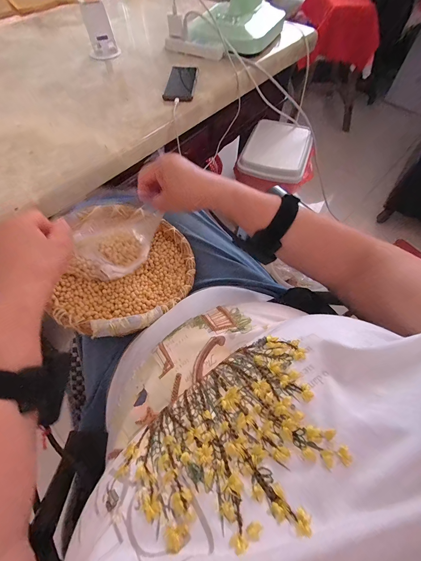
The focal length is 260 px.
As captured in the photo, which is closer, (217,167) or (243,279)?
(243,279)

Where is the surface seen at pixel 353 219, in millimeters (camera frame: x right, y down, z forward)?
(777, -328, 1382)

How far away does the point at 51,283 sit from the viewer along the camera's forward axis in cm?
24.8

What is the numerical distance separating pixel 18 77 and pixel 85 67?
186 millimetres

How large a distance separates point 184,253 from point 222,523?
375 millimetres

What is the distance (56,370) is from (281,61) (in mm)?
1113

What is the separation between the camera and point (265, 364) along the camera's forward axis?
6.71 inches

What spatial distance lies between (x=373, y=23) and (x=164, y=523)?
69.24 inches

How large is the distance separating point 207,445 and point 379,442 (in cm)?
8.9

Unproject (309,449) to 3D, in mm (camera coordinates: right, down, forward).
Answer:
(52, 89, 135)

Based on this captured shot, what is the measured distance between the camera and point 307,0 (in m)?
1.52

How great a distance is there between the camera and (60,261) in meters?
0.26

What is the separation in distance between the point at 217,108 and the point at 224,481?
32.42 inches

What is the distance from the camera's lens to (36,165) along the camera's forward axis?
0.52 metres

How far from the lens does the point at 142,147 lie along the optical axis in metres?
0.58

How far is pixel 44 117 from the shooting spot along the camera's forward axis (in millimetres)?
591

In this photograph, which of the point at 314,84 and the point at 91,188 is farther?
the point at 314,84

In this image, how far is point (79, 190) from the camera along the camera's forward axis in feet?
1.75

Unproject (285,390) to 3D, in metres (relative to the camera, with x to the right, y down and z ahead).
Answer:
(0.045, 0.066, 0.154)

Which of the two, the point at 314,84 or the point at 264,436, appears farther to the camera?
the point at 314,84

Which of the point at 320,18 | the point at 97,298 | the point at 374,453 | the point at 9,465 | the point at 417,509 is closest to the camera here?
the point at 417,509

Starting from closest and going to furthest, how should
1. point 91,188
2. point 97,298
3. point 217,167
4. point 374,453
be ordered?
point 374,453, point 97,298, point 91,188, point 217,167

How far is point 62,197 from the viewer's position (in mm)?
515
